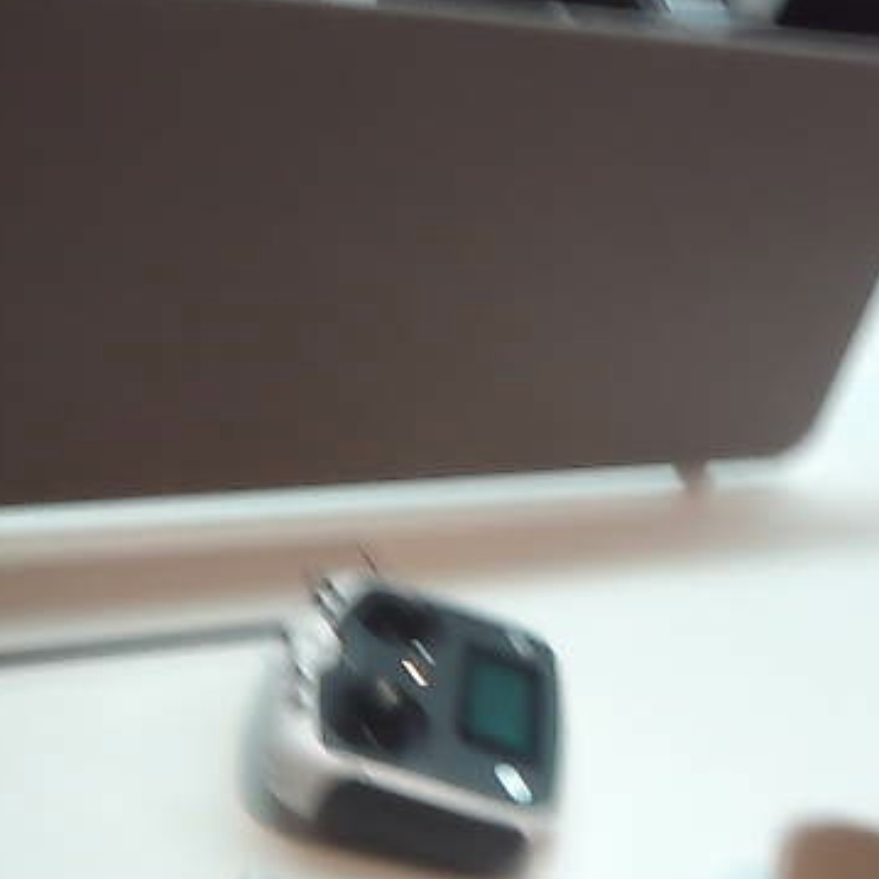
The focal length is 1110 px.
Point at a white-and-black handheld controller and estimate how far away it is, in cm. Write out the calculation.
Position in the image: (415, 730)
Edge pixels: (278, 690), (560, 754)
Apparent span = √((560 − 278)² + (754 − 690)²) = 289 px
Physical span ≈ 14.4 cm
Distance = focal length × physical span ÷ apparent span = 1110 × 14.4 ÷ 289 = 55.3 cm
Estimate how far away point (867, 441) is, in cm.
103.7
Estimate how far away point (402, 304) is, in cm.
69.4
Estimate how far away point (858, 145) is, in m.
0.731
